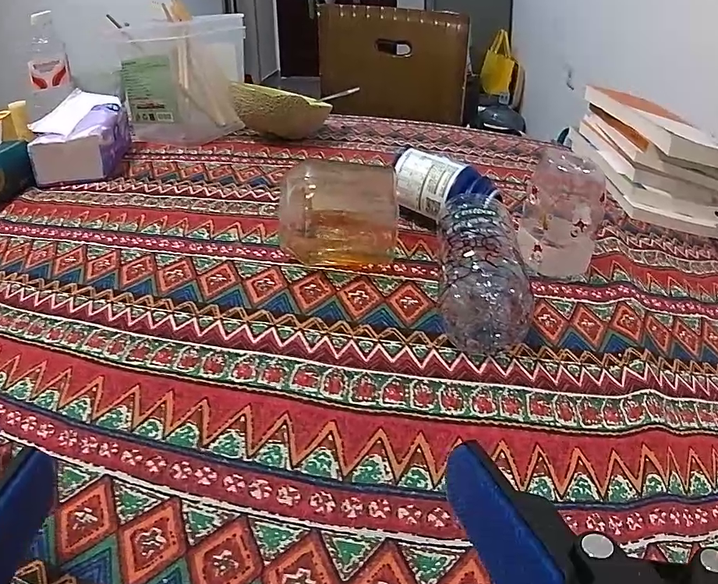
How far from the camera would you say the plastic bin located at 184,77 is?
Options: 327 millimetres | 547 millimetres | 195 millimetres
547 millimetres
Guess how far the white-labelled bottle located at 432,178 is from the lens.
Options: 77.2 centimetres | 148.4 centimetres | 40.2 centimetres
40.2 centimetres
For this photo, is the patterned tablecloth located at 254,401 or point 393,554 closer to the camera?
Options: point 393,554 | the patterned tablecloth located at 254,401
point 393,554
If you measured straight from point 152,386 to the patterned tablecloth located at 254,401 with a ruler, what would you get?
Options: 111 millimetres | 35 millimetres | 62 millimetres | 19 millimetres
62 millimetres
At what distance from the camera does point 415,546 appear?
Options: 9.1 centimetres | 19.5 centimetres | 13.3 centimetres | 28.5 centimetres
19.5 centimetres
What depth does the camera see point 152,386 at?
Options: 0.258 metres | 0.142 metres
0.258 metres
